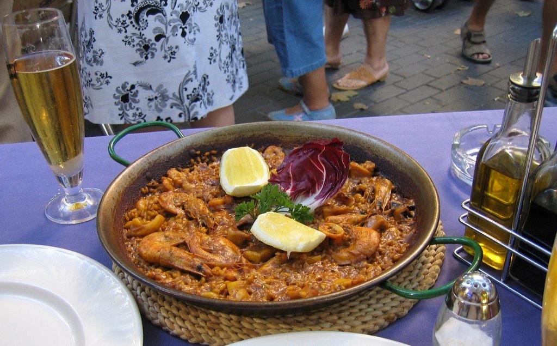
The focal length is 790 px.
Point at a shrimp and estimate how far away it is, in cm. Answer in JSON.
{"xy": [171, 253], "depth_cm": 76.8}
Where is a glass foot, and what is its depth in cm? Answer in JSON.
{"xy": [74, 207], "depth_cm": 90.6}
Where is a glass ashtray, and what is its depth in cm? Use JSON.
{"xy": [468, 149], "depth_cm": 99.2}
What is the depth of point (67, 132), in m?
0.850
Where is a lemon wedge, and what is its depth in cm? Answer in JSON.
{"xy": [285, 233], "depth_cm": 76.5}
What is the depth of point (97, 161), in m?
1.020
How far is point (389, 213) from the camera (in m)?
0.837
